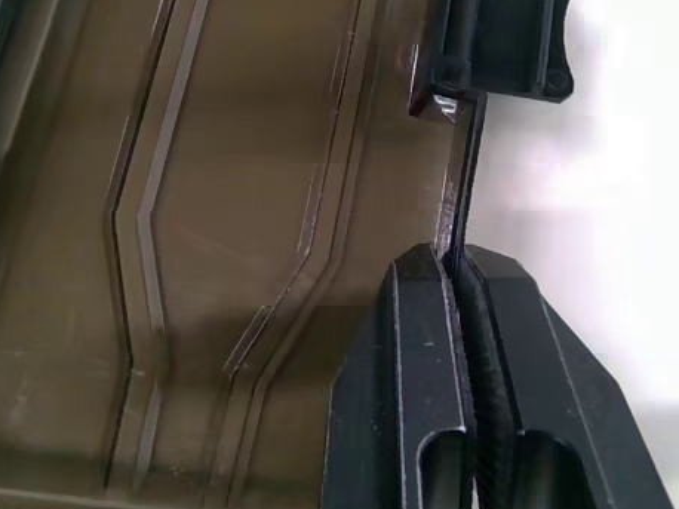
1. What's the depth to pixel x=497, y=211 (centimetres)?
11.2 centimetres
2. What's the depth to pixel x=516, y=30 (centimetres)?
10.3 centimetres
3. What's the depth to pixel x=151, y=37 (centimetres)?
11.1 centimetres
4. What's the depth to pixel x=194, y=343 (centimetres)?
9.9 centimetres
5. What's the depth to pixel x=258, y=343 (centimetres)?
10.0 centimetres
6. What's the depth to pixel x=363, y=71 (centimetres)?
11.3 centimetres
